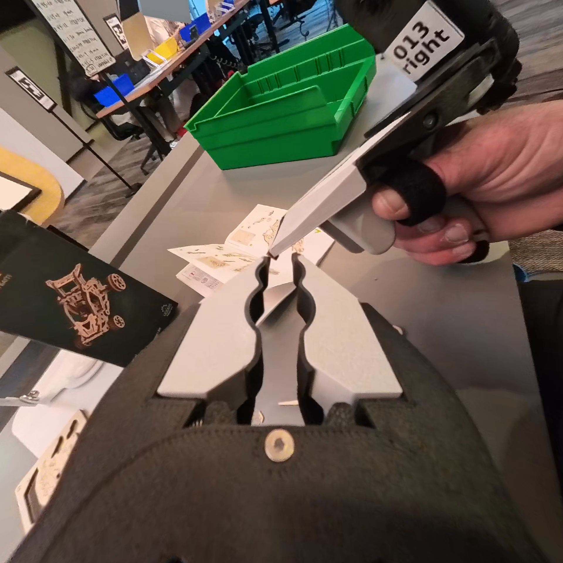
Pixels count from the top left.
farther from viewpoint point (448, 59) vs point (279, 148) ... point (279, 148)
camera depth of point (239, 351) ... 7.4 cm
lens-to-point (84, 300) distance ... 24.4 cm
point (67, 438) depth from viewpoint ... 26.8 cm
point (448, 59) ↔ point (520, 57) distance ... 218.9 cm
camera-to-point (520, 57) distance ... 141.2 cm
point (40, 157) distance to camera ... 340.5 cm
distance between point (40, 157) and point (279, 148) ... 484.0 cm
